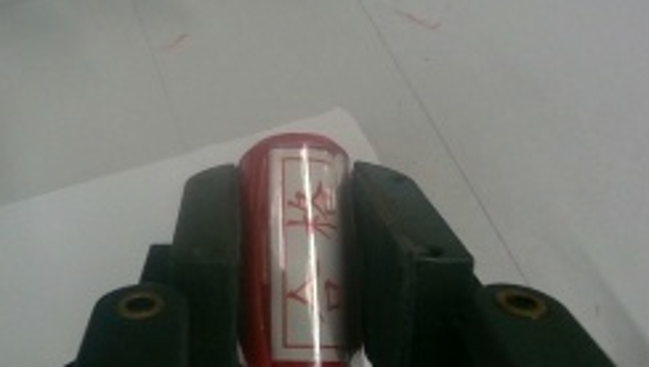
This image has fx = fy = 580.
The vector from the red cylindrical stamp at (301, 261) to the spot at (578, 158) has a length of 0.17 m.
The spot at (349, 261) sits 0.09 m from the camera.
In camera coordinates, the red cylindrical stamp at (301, 261) has a depth of 0.08 m.
